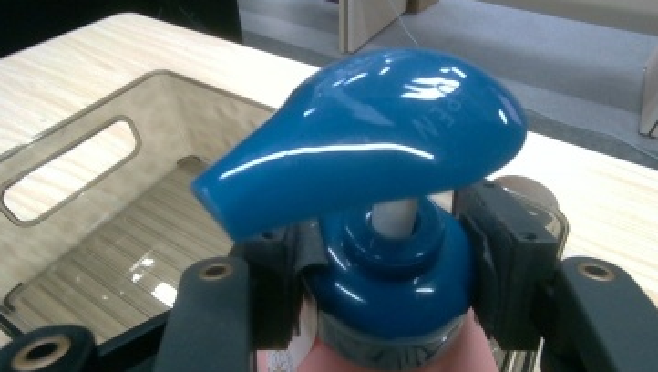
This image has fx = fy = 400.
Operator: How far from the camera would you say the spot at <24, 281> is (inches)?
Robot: 9.5
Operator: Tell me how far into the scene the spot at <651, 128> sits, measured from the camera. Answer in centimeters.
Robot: 129.8
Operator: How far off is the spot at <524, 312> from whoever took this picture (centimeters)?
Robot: 7.2
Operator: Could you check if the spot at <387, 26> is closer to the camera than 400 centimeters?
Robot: yes
